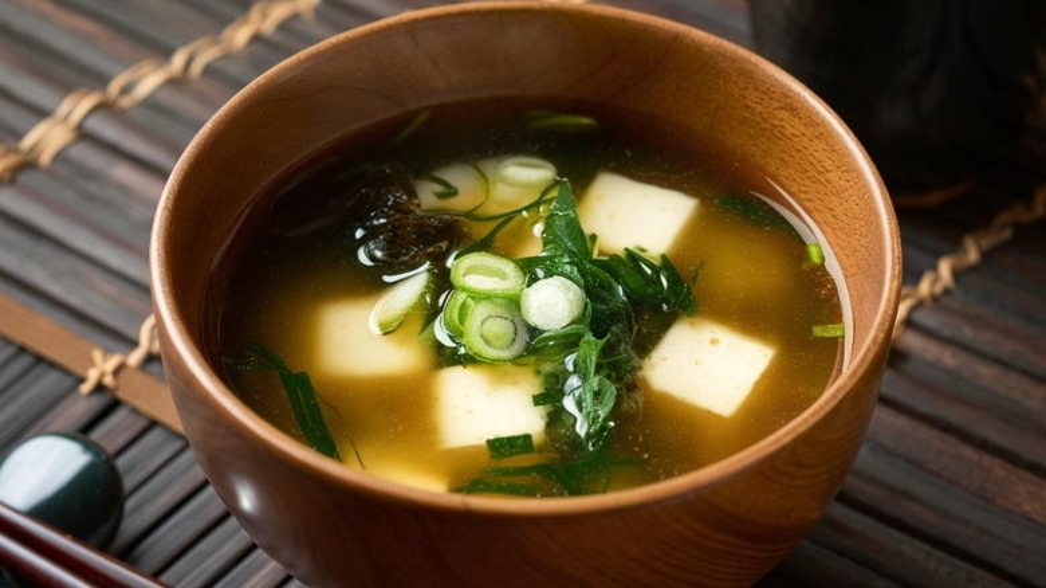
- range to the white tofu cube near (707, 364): 13.4 inches
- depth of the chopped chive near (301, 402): 13.0 inches
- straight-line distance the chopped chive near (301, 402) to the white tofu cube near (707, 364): 2.6 inches
